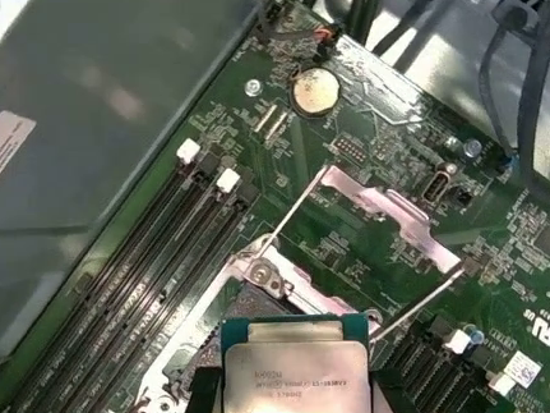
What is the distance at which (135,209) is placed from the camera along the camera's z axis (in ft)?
0.736

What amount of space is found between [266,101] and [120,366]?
0.432 feet

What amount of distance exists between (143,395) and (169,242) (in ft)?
0.222

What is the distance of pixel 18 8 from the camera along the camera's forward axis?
0.077m

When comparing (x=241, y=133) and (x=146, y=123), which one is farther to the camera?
(x=241, y=133)

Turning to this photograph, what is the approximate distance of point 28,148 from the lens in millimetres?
128

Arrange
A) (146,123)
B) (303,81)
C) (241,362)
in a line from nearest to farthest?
(241,362) < (146,123) < (303,81)

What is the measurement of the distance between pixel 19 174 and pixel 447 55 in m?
0.194

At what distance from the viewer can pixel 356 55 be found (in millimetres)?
225

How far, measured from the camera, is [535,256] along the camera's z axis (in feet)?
0.735

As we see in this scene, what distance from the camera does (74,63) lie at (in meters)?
0.119

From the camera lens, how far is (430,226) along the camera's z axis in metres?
0.224

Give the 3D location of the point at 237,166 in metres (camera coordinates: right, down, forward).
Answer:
(-0.016, -0.018, 0.224)

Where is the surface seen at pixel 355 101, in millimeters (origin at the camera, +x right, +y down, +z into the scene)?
(36, -47, 225)

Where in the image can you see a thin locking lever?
(423,303)

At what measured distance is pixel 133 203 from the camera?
0.224 meters

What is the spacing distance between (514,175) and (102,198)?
0.584 ft

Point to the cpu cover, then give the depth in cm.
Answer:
(387, 212), 22.3 cm

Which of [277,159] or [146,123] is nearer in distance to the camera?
[146,123]
